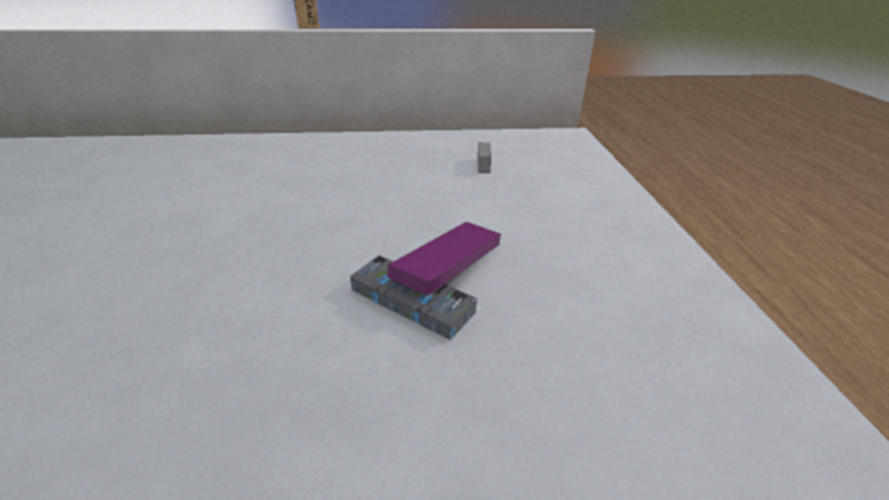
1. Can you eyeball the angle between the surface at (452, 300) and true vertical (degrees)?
90
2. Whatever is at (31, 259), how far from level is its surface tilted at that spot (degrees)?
0
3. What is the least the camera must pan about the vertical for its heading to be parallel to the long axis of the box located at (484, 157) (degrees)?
2
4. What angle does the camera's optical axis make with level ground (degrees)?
35
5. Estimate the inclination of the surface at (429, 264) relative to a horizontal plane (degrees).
9
